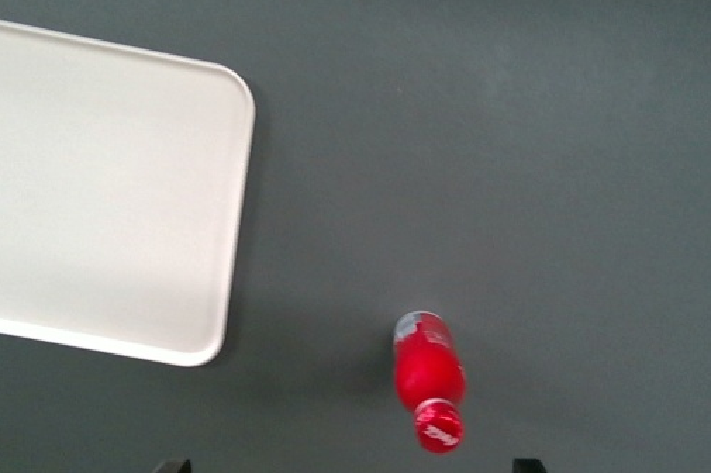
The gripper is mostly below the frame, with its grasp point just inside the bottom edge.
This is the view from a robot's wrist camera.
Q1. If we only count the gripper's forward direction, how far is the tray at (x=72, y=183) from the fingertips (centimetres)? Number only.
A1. 32.5

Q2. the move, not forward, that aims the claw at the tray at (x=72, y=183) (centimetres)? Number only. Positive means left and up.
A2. (25.9, 9.8)

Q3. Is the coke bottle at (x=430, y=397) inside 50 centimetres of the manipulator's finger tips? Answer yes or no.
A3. yes

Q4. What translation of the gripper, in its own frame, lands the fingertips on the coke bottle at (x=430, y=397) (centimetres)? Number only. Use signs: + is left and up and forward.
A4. (-4.0, -4.6, 19.0)

